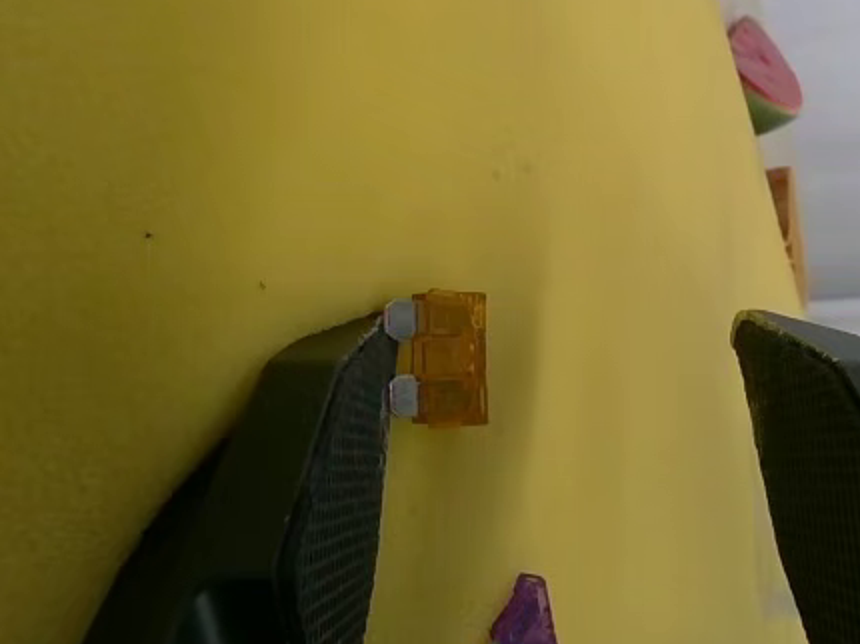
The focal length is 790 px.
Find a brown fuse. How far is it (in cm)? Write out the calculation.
Pixel: (451, 359)
Edges: (434, 290), (438, 426)
Apparent span = sqrt((438 - 434)^2 + (426 - 290)^2) = 136 px
Actual span ≈ 1.6 cm
Distance = focal length * actual span / apparent span = 790 * 1.6 / 136 = 9.3 cm
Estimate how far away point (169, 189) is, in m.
0.073
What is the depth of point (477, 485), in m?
0.116
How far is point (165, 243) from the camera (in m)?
0.072
